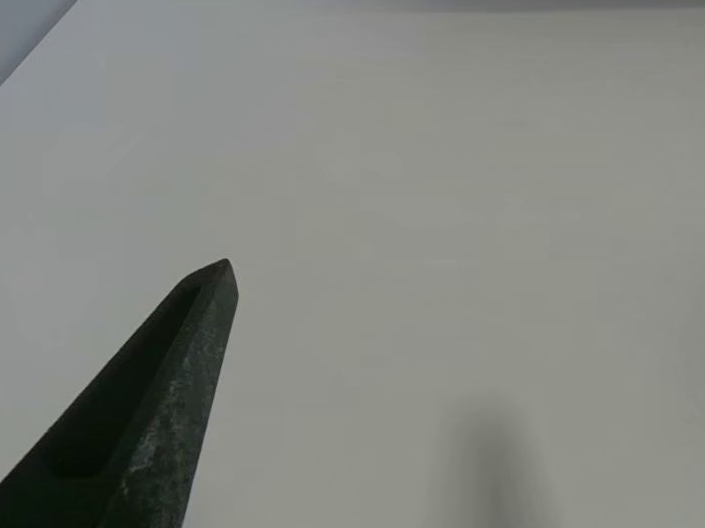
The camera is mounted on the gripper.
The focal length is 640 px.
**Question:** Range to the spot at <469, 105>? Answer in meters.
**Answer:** around 0.325 m

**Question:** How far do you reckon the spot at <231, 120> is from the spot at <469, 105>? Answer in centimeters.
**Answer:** around 12.0 cm

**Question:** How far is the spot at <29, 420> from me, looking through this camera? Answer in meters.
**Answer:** around 0.218 m

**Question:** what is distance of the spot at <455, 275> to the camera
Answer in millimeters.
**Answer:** around 244 mm

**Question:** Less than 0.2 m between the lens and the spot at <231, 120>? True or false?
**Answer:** false

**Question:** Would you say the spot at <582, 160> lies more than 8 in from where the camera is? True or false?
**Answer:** true

